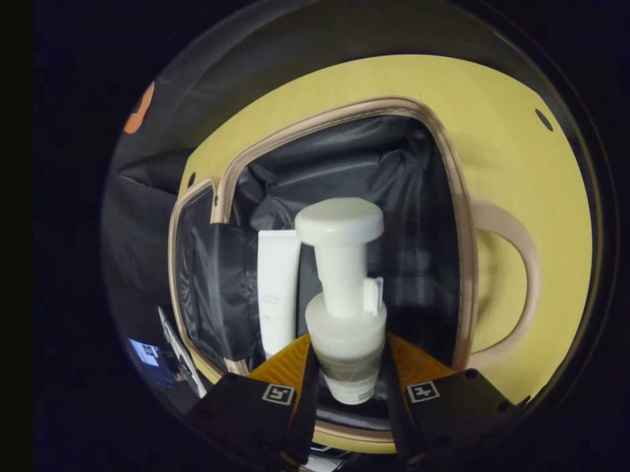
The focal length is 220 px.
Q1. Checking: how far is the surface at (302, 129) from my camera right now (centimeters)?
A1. 19.7 cm

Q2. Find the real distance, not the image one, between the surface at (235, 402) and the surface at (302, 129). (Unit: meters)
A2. 0.242 m

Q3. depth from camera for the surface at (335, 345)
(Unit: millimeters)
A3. 82 mm

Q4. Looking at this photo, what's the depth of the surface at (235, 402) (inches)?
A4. 2.1 in

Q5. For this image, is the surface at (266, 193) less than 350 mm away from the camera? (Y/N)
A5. Y

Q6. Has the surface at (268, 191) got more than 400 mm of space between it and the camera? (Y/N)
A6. N

